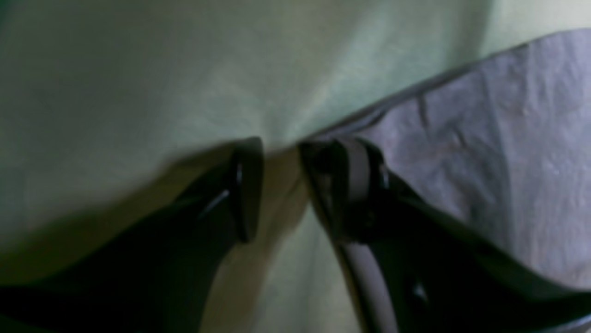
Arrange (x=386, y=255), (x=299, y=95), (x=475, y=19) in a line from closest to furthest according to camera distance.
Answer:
(x=386, y=255) < (x=299, y=95) < (x=475, y=19)

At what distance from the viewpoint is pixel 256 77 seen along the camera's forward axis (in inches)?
4.25

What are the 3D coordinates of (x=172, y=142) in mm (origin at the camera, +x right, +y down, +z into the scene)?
(-51, -10, 99)

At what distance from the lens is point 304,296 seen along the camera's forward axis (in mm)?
122

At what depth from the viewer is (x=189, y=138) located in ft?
0.331

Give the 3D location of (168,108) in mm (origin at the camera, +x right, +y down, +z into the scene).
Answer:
(-52, -24, 98)

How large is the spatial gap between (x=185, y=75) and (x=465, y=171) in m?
0.160

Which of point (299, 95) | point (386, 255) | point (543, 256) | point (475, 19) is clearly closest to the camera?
point (386, 255)

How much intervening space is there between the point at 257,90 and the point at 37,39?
0.076 meters

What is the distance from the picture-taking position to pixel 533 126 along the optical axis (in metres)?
0.170

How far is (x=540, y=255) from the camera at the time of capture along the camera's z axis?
18.7 cm

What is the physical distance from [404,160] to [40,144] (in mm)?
155

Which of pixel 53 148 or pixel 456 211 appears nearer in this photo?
pixel 53 148

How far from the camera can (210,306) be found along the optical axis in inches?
4.25

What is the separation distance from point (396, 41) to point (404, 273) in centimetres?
11.3

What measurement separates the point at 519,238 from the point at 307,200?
0.545 feet

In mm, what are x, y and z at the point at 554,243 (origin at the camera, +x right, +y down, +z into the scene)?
(198, 58, 191)

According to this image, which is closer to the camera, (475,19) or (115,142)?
(115,142)

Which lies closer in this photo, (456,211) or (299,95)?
(299,95)

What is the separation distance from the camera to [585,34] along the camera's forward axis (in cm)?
18.6

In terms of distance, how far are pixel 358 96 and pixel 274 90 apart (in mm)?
42

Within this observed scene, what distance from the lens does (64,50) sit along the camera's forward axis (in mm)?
86

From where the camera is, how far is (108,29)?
9.0 centimetres
